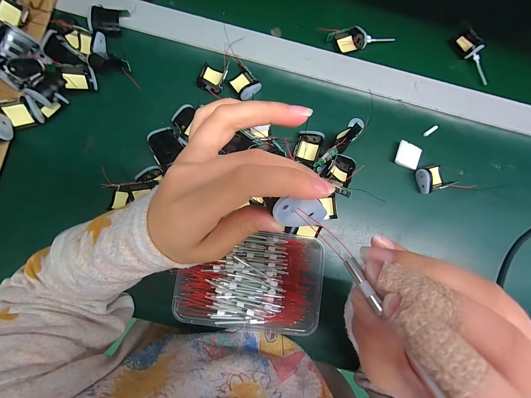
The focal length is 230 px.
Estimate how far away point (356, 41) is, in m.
0.350
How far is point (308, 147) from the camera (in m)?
0.325
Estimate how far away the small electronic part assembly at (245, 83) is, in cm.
34.0
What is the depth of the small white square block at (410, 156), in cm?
33.9
